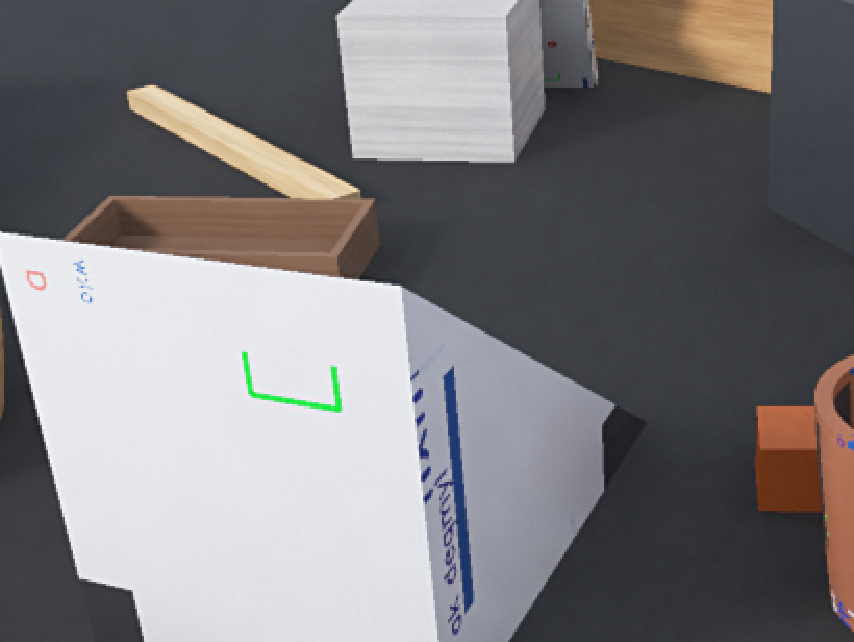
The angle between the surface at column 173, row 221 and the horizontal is 90 deg.
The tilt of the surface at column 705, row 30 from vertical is 0 deg.
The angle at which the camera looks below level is 27 deg.
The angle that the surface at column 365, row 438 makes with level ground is 90 deg.
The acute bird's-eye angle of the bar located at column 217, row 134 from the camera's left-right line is 56 deg.
